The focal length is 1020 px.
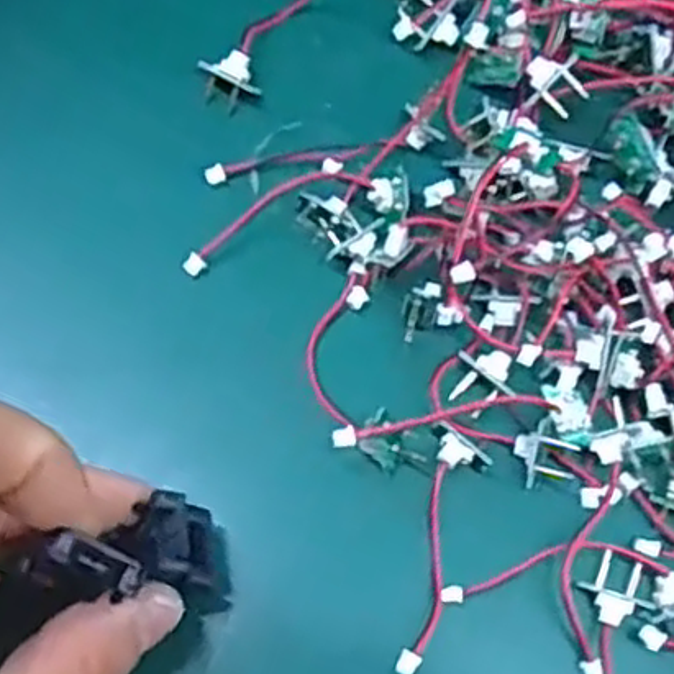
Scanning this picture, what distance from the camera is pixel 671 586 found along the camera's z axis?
0.224 metres

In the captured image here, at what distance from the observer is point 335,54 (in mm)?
282

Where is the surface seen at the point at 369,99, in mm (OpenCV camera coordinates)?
(8, -62, 280)

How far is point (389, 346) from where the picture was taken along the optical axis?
0.252 meters

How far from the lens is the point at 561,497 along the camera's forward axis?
235mm

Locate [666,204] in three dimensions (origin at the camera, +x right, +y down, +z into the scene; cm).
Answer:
(8.2, -3.2, 26.2)

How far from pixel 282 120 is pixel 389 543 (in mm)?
115

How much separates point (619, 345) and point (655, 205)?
0.134ft

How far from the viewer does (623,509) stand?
0.770 ft

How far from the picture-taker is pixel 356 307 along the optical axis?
0.829 ft

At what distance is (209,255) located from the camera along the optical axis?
25.7 cm

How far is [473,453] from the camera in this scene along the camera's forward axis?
0.765 ft

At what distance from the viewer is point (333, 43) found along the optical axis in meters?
0.283

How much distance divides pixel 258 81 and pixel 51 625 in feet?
0.506

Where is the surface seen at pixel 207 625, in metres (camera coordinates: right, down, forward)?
(-0.030, 0.066, 0.226)
